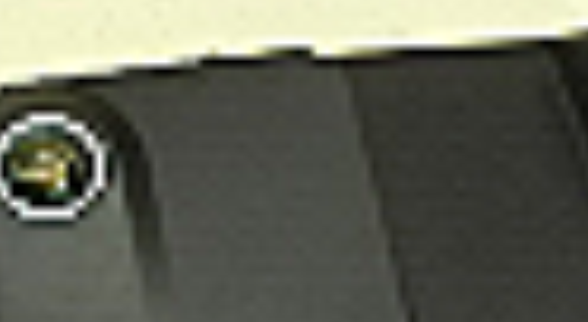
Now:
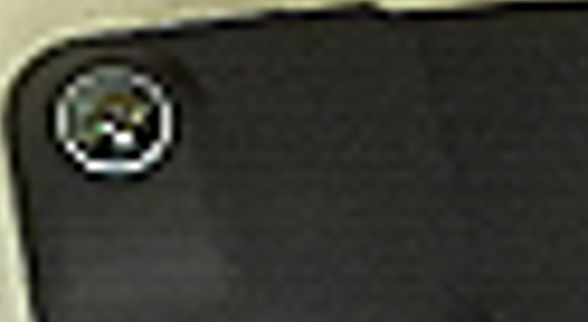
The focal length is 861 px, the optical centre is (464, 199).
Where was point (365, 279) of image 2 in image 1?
[298, 321]
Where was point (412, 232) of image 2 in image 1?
[344, 274]
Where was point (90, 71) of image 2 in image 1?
[23, 117]
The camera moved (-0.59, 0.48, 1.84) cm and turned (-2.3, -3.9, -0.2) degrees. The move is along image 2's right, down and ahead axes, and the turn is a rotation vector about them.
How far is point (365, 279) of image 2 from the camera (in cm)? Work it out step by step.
In image 1: (298, 321)
Lens distortion: small
Without the rotation = (298, 321) rotated by (2.3, 3.9, 0.2) degrees = (358, 284)
Shift in x = 358 - 365 = -7 px, too small to triangulate
Estimated depth ≈ 45.3 cm
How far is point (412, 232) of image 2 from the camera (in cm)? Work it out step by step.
In image 1: (344, 274)
Lens distortion: small
Without the rotation = (344, 274) rotated by (2.3, 3.9, 0.2) degrees = (403, 239)
Shift in x = 403 - 412 = -9 px, too small to triangulate
Estimated depth ≈ 46.6 cm
